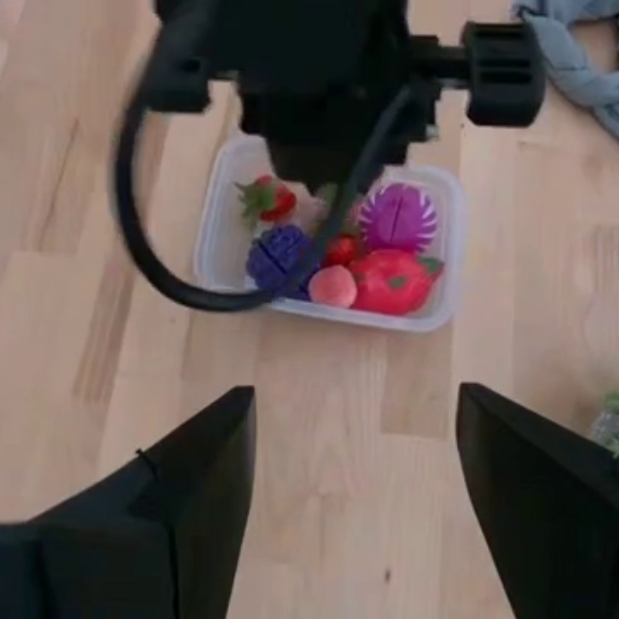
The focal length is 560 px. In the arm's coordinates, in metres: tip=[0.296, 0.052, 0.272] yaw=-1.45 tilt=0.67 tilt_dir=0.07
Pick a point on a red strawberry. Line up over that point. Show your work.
Red strawberry: at (267, 196)
Spot straight below the gripper: (299, 464)
Offset right in the picture: about -0.025 m
Offset up in the picture: about 0.181 m
Picture right, in the arm's axes = (cos(yaw), sin(yaw)) = (cos(-1.45), sin(-1.45)) = (0.121, -0.993)
Picture up, in the arm's axes = (-sin(yaw), cos(yaw)) = (0.993, 0.121)
Move = offset right * picture right + offset up * picture up = -0.025 * (0.121, -0.993) + 0.181 * (0.993, 0.121) = (0.177, 0.047) m
New position = tip + move = (0.296, 0.052) + (0.177, 0.047) = (0.473, 0.099) m
Distance to move = sqrt(0.177^2 + 0.047^2) = 0.183 m
Lined up before moving (within 0.02 m)? 0.183 >= 0.02, so no
